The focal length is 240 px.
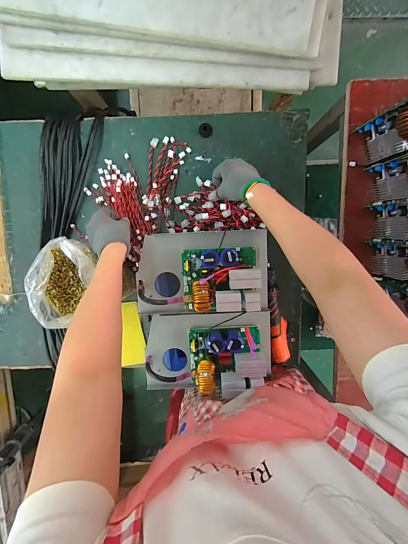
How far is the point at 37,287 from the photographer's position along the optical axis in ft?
1.50

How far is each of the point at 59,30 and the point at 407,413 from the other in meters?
0.75

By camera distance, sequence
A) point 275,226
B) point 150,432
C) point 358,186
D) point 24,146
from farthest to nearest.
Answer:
point 150,432 > point 24,146 > point 358,186 > point 275,226

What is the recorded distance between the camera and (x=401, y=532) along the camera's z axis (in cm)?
14.6

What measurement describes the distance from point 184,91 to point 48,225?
35.74 inches

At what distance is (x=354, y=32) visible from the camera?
1.16 meters

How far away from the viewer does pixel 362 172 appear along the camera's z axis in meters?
0.48

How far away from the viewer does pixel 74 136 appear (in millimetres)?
545

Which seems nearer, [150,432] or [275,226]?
[275,226]

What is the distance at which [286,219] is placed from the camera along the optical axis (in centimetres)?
38.2

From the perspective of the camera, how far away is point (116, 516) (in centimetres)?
20.4

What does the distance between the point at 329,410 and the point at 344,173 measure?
0.46 m

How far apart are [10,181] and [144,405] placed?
136.0 cm

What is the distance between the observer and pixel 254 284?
1.398 feet

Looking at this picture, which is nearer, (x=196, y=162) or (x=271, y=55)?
(x=271, y=55)

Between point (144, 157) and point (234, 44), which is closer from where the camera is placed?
point (234, 44)

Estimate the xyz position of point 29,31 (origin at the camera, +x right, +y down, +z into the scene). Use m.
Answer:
(-0.326, -0.448, 0.444)

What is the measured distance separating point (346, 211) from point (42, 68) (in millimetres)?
664

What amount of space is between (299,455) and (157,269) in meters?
0.39

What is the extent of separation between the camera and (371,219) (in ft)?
1.61

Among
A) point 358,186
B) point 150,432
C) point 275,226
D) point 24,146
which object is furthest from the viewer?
point 150,432

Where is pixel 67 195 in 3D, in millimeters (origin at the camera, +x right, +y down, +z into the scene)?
(-318, -178, 557)

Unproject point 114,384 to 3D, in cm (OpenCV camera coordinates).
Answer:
(-12.0, 15.0, 31.9)
